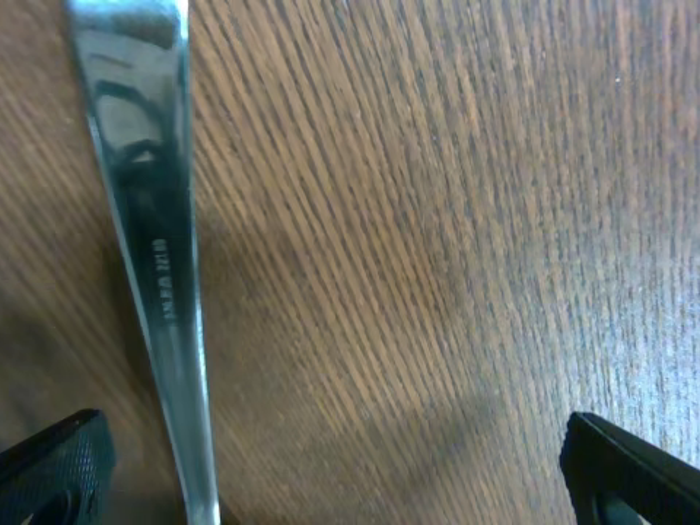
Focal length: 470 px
Query: Give me the depth of the surface at x=174, y=420. Give it in centimeters. Reply in plain English.
Result: The distance between the lens and the surface at x=174, y=420 is 10.8 cm.
Query: Camera distance of the surface at x=212, y=321? Give it in centimeters. Reply in plain English.
Result: The estimated depth of the surface at x=212, y=321 from the camera is 10.3 cm.
Query: Checking: how far is the surface at x=199, y=288 from my camera right now? Give it in centimeters. Reply in plain English.
Result: The surface at x=199, y=288 appears at a camera distance of 9.8 cm.
Query: From the surface at x=568, y=168, how far is the surface at x=199, y=288? Give it in centimeters. Reply in plain English.
Result: The distance from the surface at x=568, y=168 to the surface at x=199, y=288 is 7.9 cm.
Query: Distance of the surface at x=407, y=293 from camera < 6 cm?
Result: No.
